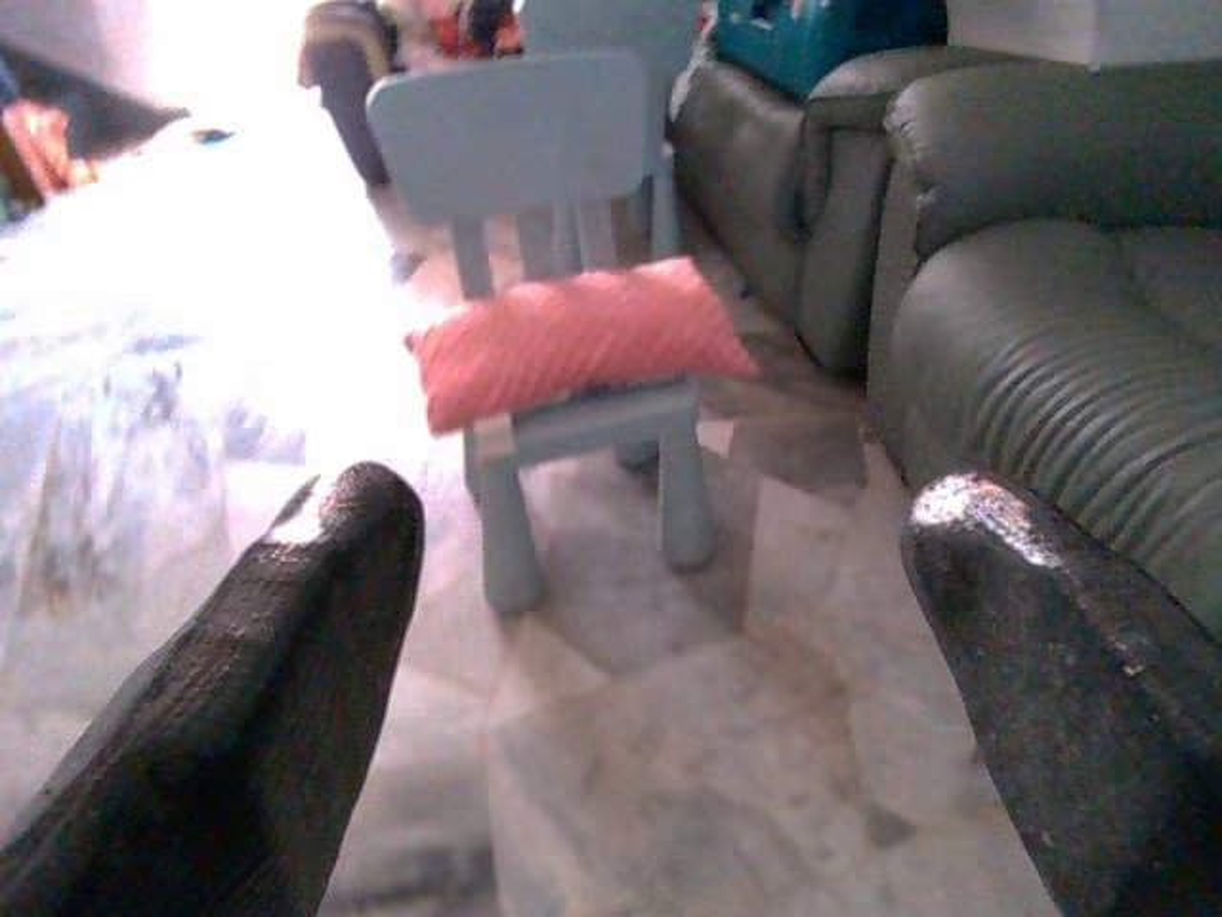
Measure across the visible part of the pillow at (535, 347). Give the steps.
Actual size ≈ 40.9 cm
Opposite edges: (421, 369), (726, 313)
Size in the image = √((726 − 421)² + (369 − 313)²) = 310 px
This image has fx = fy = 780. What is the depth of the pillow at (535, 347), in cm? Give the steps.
Distance from the camera = focal length × actual size / size in the image = 780 × 40.9 / 310 = 102.9 cm
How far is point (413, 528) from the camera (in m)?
0.10
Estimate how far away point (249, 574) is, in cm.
7.3
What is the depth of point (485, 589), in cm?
113.3
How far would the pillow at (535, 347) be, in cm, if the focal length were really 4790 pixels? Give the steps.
Distance from the camera = focal length × actual size / size in the image = 4790 × 40.9 / 310 = 632.0 cm
